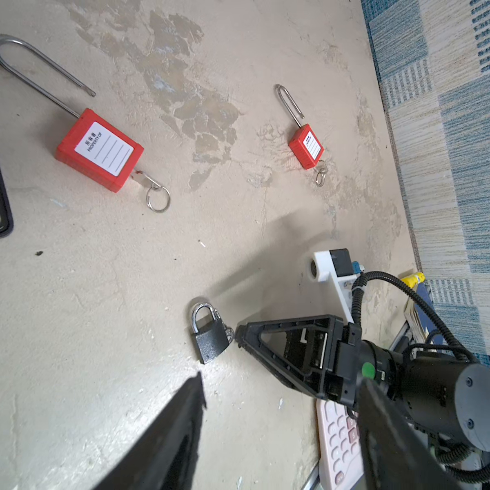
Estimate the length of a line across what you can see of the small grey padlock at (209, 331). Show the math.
True size: about 3.3 cm
Edges: (194, 336), (227, 327)
Size in pixels = sqrt((227 - 194)^2 + (336 - 327)^2) = 34 px
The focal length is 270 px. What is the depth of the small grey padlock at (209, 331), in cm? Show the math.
Depth = focal length * true size / size in pixels = 270 * 3.3 / 34 = 26.2 cm
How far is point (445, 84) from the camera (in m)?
0.61
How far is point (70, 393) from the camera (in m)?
0.20
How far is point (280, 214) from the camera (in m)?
0.36
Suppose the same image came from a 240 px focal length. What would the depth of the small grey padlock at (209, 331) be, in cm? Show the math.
Depth = focal length * true size / size in pixels = 240 * 3.3 / 34 = 23.3 cm
